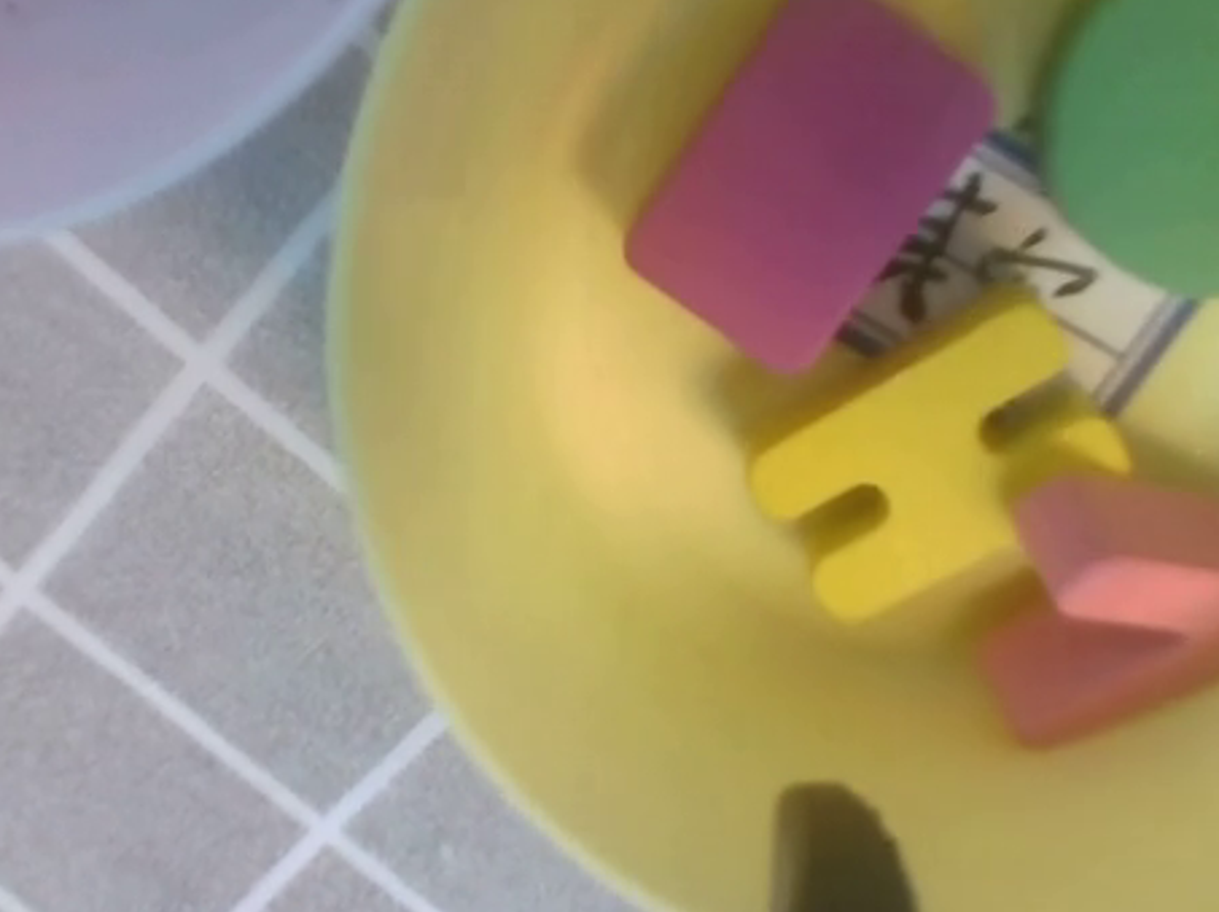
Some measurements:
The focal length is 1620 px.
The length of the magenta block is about three centimetres.
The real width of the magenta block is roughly two centimetres.
